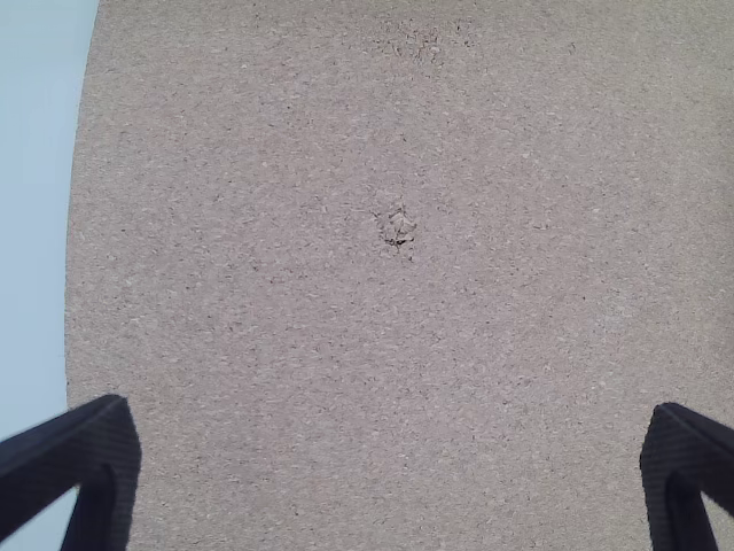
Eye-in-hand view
How far does the surface at (158,526) lie from the point of view of this shot? Answer in cm. Leave out the unit.
Answer:
20
How far is the surface at (284,45) from me, looking through this camera? Answer in cm. Leave out the unit.
Answer:
21
what is distance of the surface at (72,309) to the camera
Answer in cm. Leave out the unit.
Answer:
20
Can you estimate how far the surface at (211,465) is from the surface at (158,526)? Answer in cm. Leave out the unit.
Answer:
3
Give me the range from the camera to the surface at (405,501). Answer in cm. Leave out the unit.
Answer:
21
